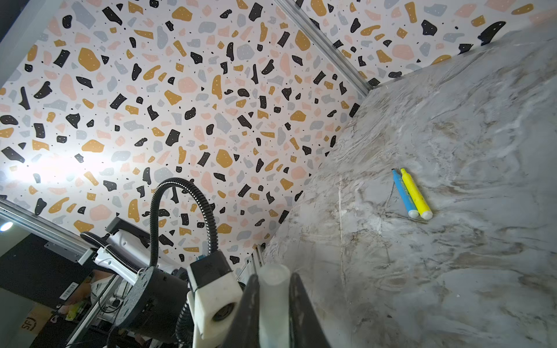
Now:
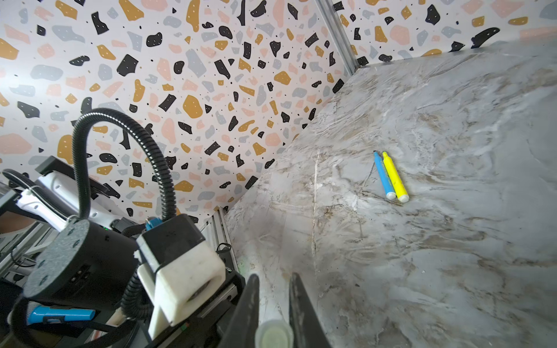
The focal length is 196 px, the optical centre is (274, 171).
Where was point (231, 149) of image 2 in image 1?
[260, 188]
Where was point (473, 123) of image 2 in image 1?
[492, 123]
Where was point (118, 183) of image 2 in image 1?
[171, 232]
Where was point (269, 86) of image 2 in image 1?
[287, 126]
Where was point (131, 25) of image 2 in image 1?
[173, 107]
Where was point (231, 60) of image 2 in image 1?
[250, 113]
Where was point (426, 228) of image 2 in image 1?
[455, 245]
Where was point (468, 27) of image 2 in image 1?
[469, 28]
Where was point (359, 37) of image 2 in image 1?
[364, 63]
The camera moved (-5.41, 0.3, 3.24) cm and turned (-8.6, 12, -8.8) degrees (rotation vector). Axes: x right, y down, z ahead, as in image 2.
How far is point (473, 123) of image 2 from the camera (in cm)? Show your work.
Same point in image 1: (492, 123)
Lens distortion: small
Corrected for the turn = (492, 123) rotated by (8.6, -12, 8.8) degrees = (427, 129)
Parallax in x = 427 − 473 = -46 px
Pixels from centre = 427 − 274 = 153 px
Depth = (focal length × move right − pixels from centre × move ahead) / parallax = (196 × (-5.41) − 153 × 3.24) / (-46) = (-1060.36 − 495.72) / (-46) = -1556.08 / (-46) = 33.8 cm
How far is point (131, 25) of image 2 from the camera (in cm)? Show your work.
Same point in image 1: (173, 107)
Lens distortion: small, but non-square pixels can throw off triangulation
Depth ≈ 51.9 cm
